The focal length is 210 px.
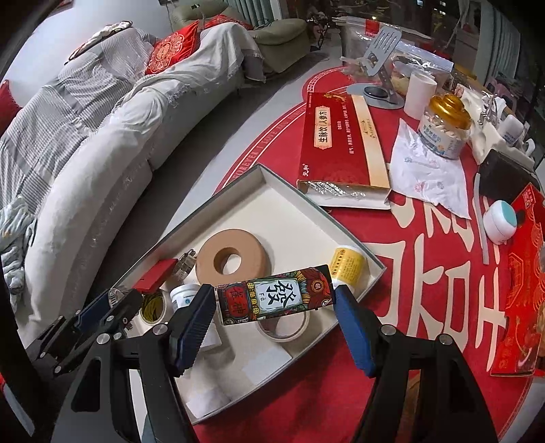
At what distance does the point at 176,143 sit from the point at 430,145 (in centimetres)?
101.1

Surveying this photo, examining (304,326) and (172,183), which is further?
(172,183)

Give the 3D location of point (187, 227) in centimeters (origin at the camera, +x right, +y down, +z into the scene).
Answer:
(-11.4, -0.7, 25.8)

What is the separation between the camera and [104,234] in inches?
24.39

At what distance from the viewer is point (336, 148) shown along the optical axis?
283mm

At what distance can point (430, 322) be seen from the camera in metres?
0.18

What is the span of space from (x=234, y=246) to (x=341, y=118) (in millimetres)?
286

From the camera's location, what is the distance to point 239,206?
28.6cm

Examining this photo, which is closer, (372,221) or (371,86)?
(372,221)

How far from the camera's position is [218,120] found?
1.17 metres

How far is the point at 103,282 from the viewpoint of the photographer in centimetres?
76.4

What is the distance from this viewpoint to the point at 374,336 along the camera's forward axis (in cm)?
7.0

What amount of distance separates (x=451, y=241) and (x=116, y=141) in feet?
3.20

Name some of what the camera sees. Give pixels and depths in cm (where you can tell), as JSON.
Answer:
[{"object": "plain white tape roll", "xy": [289, 332]}, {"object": "big Chinese character", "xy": [274, 296], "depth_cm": 11.0}]

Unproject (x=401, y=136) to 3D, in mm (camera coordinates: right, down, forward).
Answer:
(231, -176, 303)

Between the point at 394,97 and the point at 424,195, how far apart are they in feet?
0.93

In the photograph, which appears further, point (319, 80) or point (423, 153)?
point (319, 80)

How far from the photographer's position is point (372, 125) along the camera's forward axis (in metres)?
0.30
